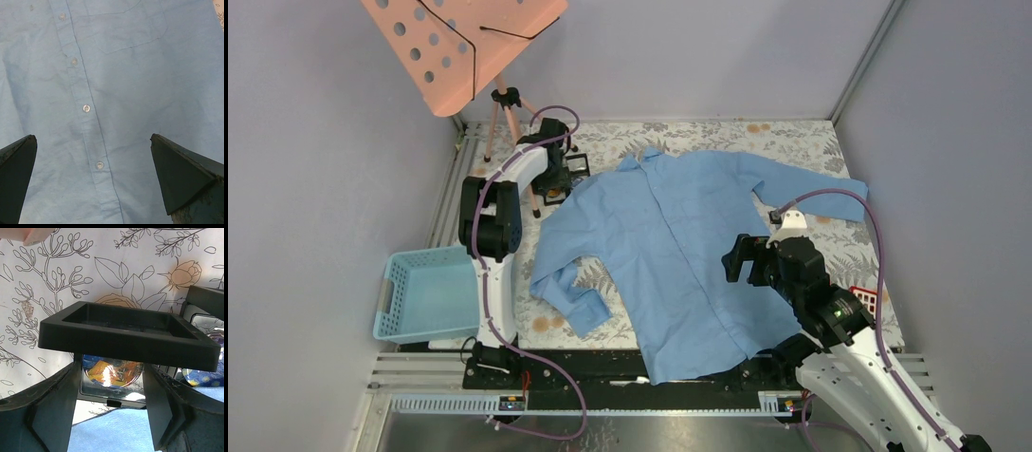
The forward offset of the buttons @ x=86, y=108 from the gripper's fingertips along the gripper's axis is 5in.
